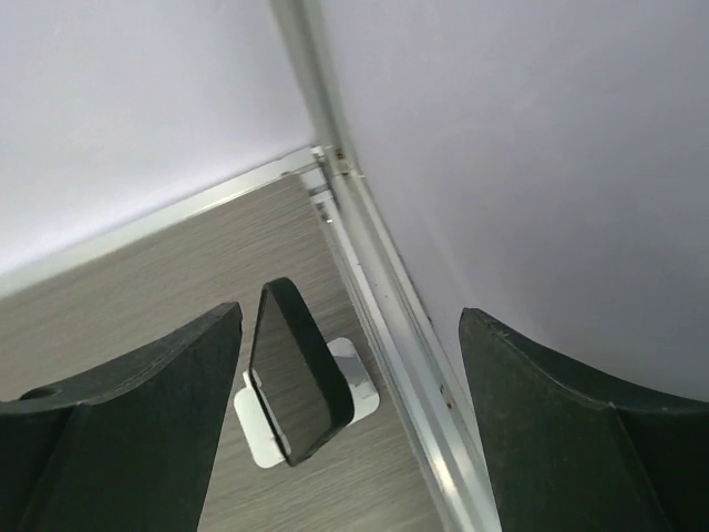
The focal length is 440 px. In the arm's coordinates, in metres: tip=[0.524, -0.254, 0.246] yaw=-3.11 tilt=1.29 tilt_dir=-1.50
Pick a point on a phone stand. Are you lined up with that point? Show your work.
Phone stand: pixel (267, 454)
Spot straight below the gripper: (388, 395)
Error right in the picture ≈ -0.095 m
Error up in the picture ≈ -0.045 m
Picture right, in the arm's axes = (cos(yaw), sin(yaw)) = (cos(-3.11), sin(-3.11)) = (-1.000, -0.032)
Picture up, in the arm's axes = (-sin(yaw), cos(yaw)) = (0.032, -1.000)
Move = error right * picture right + error up * picture up = -0.095 * (-1.000, -0.032) + (-0.045) * (0.032, -1.000) = (0.094, 0.048) m
Goal = tip + move = (0.524, -0.254) + (0.094, 0.048) = (0.618, -0.206) m
Distance to move = sqrt(0.094^2 + 0.048^2) = 0.106 m
Lined up (within 0.02 m)? 0.106 >= 0.02, so no
